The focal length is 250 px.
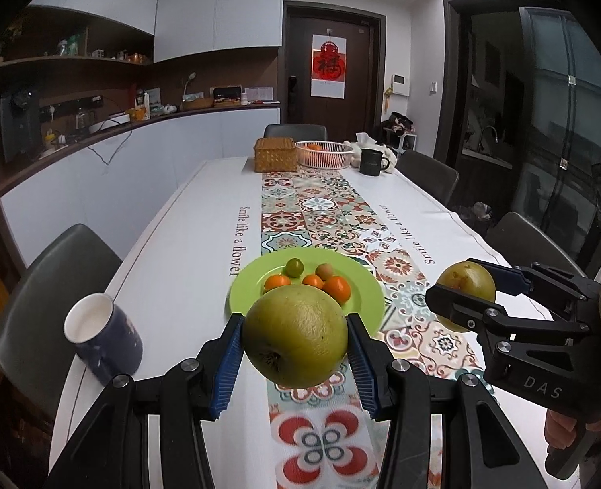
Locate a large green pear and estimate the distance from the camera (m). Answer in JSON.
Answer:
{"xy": [296, 335], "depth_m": 0.083}

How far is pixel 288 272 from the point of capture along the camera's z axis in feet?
1.242

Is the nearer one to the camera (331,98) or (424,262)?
(424,262)

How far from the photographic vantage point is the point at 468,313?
0.103 metres

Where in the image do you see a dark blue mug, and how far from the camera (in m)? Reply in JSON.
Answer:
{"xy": [102, 344], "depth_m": 0.177}

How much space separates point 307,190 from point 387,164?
40.2cm

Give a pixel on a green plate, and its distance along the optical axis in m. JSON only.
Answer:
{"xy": [361, 305], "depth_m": 0.331}

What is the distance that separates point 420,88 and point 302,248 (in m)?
2.185

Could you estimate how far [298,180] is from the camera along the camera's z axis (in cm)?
80.1

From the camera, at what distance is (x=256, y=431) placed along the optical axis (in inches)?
7.47

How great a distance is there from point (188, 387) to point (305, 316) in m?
0.049

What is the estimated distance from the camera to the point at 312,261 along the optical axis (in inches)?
16.01

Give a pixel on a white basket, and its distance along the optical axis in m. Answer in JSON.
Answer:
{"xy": [327, 153], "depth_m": 0.885}

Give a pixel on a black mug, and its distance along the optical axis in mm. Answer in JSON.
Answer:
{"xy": [371, 162], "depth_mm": 878}

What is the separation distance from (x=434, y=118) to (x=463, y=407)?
7.163 feet

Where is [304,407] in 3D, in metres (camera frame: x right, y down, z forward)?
(0.005, 0.170, 0.217)

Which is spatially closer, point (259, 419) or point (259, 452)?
point (259, 452)

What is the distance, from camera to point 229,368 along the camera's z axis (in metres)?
0.079

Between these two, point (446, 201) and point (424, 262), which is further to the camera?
point (446, 201)

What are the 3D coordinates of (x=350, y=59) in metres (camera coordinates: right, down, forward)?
(0.488, -1.791, 1.845)

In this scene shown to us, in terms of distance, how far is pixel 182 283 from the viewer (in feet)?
1.204

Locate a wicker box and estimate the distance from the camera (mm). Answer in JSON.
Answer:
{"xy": [276, 155], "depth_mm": 843}

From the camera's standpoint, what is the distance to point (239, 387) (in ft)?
0.760
